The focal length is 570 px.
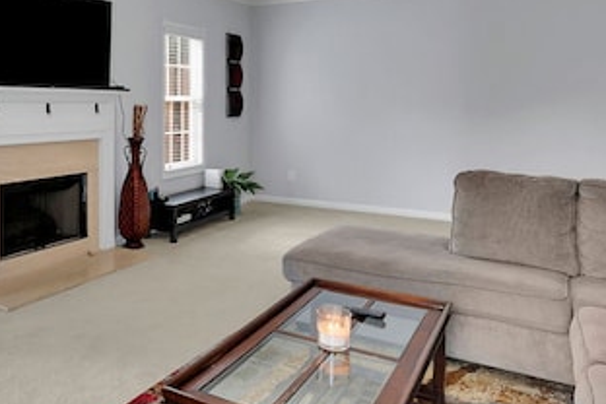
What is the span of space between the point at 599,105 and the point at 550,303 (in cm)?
383

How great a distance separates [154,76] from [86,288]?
7.64 feet

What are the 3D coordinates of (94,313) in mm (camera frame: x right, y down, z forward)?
(-1268, 674, 3349)

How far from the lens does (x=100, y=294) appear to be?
3684mm

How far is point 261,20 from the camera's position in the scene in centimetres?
709

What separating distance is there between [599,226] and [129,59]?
369cm

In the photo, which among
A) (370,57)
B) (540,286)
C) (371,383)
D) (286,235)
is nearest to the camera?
(371,383)

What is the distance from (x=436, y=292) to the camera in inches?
120

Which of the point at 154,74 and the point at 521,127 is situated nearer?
the point at 154,74

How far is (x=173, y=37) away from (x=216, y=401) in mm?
4737

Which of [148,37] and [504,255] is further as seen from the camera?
[148,37]

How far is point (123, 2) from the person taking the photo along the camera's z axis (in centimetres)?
471

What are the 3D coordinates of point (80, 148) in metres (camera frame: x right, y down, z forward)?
(-1.82, -0.43, 4.36)

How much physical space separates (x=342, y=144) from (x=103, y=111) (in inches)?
126

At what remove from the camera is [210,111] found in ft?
21.0

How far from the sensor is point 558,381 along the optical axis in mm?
2950

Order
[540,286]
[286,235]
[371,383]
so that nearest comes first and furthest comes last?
1. [371,383]
2. [540,286]
3. [286,235]

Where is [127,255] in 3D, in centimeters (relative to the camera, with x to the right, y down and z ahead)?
(-145, 44, 455)

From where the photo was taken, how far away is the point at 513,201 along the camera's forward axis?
10.7 ft

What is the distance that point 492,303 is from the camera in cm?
297

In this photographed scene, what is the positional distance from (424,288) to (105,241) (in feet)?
9.22

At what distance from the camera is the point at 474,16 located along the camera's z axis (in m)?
6.22

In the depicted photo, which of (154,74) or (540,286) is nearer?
(540,286)
